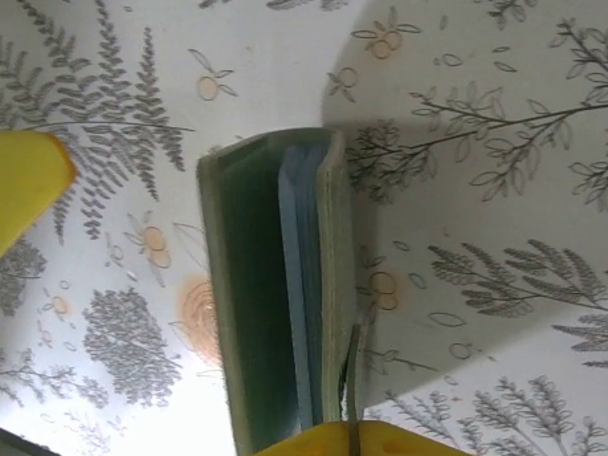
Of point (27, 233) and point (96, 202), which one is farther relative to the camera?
point (27, 233)

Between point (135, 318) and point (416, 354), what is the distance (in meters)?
0.13

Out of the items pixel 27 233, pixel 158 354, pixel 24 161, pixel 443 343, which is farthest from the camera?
pixel 27 233

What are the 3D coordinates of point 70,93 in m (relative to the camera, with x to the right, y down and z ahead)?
(-0.091, -0.053, 0.212)

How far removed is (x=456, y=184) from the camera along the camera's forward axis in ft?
0.48

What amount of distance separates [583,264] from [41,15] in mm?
211

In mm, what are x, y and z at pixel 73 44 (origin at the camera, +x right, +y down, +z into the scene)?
(-86, -69, 204)

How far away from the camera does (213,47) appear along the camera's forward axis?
0.568 feet

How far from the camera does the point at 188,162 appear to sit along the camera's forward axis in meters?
0.19

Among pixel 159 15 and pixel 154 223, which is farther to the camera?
pixel 154 223

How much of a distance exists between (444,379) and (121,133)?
5.87 inches

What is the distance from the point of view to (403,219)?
156 millimetres

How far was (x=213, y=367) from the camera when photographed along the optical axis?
0.22 metres

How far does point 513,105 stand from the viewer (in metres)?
0.13

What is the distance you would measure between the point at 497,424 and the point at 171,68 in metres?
0.16

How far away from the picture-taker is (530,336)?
0.478 ft

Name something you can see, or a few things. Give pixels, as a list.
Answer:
- card holder [239,302]

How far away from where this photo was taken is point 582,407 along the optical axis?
143 millimetres
